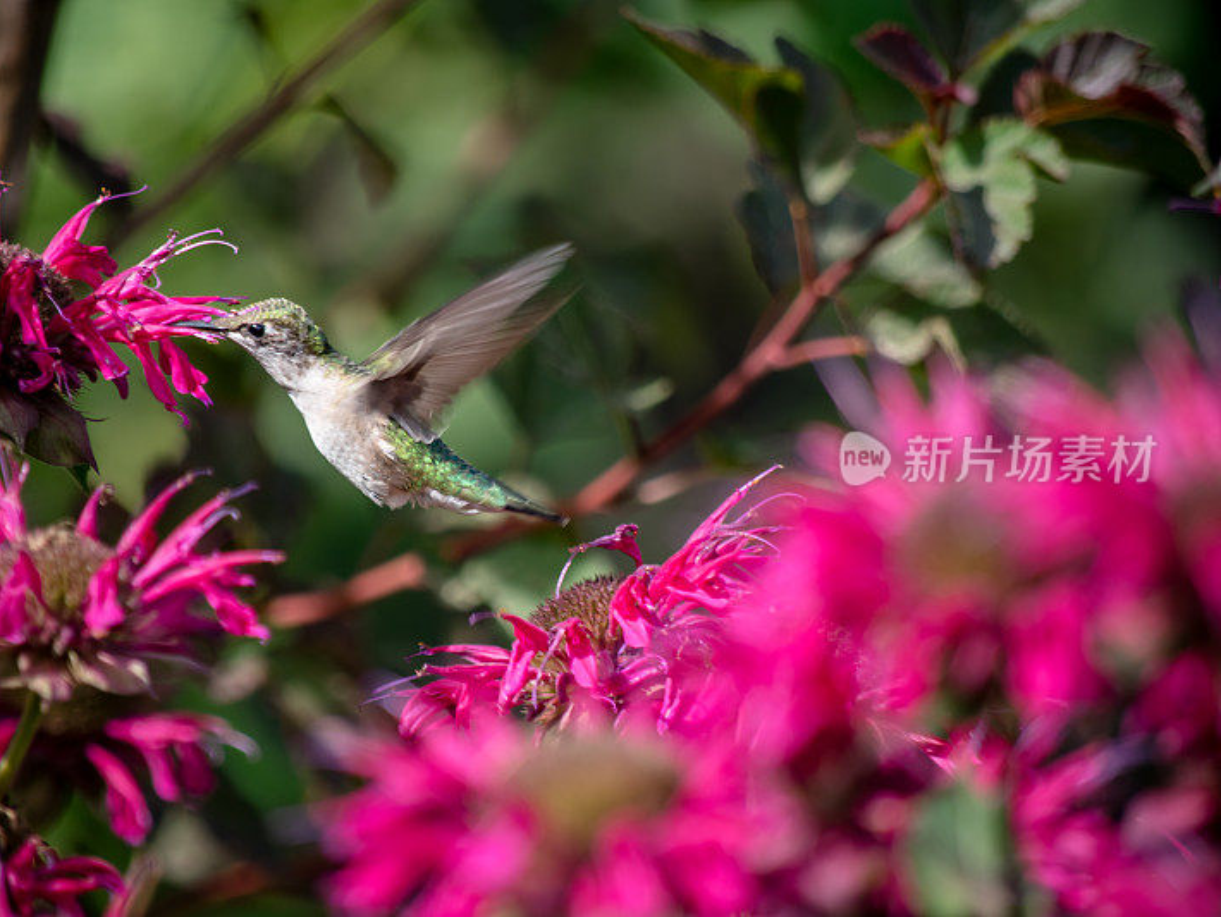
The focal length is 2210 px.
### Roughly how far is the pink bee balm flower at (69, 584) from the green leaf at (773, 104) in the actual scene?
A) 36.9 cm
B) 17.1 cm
B)

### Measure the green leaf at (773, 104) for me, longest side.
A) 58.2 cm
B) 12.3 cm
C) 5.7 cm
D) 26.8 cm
C)

